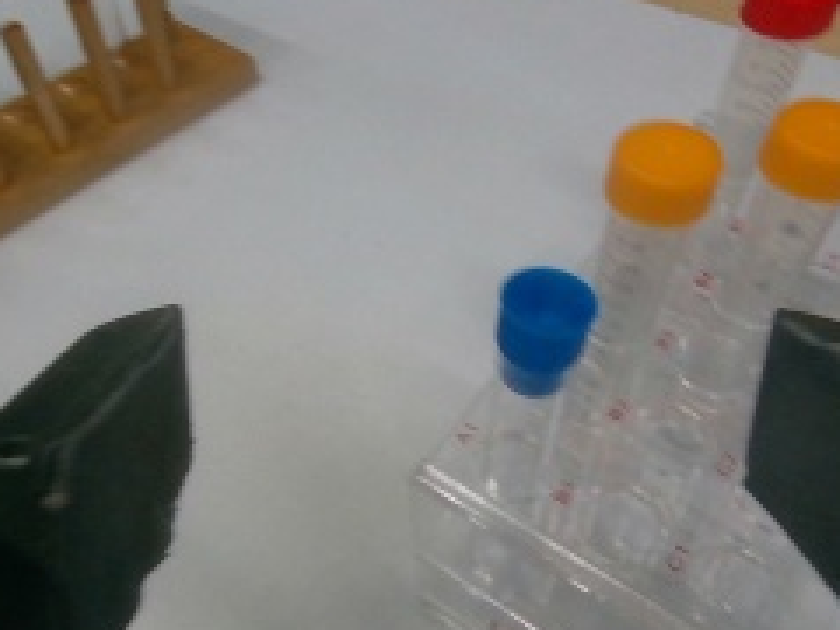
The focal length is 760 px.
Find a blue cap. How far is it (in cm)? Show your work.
Pixel: (547, 302)
Edges: (514, 390), (562, 270)
Apparent size = √((562 - 514)² + (390 - 270)²) = 129 px
Actual size ≈ 2.3 cm
Distance = focal length · actual size / apparent size = 760 · 2.3 / 129 = 13.6 cm
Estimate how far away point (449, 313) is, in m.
0.280
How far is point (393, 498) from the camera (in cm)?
23.2
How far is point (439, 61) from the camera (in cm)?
39.5
